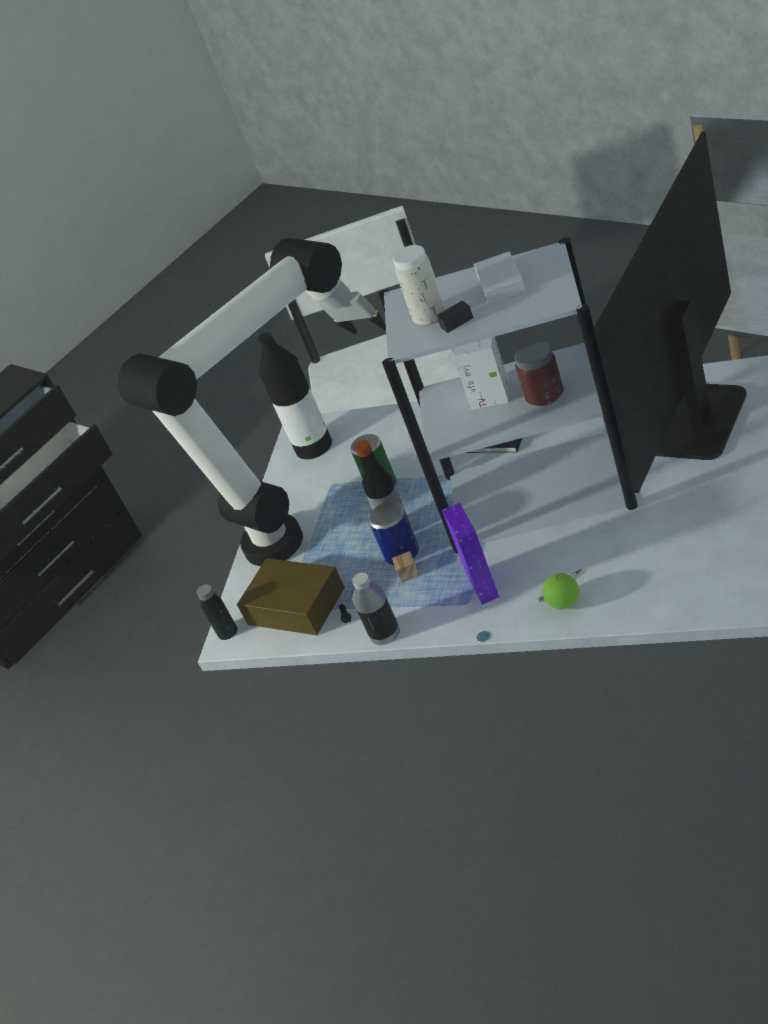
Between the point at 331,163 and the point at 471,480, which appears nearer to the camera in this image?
the point at 471,480

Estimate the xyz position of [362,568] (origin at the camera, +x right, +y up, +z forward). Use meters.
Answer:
(-0.043, -0.113, 2.641)

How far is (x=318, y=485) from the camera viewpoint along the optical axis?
113.39 inches

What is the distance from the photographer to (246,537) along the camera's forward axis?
276.9 centimetres

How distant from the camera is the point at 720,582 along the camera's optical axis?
2330mm

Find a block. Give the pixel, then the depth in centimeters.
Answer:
[405, 567], 255.3 centimeters

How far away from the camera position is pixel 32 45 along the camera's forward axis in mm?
5063

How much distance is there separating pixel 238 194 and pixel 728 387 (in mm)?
3804

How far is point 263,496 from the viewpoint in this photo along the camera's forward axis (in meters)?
2.64

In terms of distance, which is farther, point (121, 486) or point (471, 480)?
point (121, 486)

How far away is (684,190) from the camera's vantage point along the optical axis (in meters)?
2.47

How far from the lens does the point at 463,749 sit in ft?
11.08

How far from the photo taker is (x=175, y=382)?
7.854 feet

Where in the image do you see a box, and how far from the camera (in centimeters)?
[499,277], 233.5 centimeters

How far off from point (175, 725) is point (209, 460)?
1.43m

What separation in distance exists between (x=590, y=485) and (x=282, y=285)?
2.361ft

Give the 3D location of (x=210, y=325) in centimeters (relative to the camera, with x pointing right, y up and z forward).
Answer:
(-32.6, 35.1, 248.8)

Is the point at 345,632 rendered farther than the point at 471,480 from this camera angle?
No

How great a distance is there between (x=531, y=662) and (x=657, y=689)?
1.165 feet
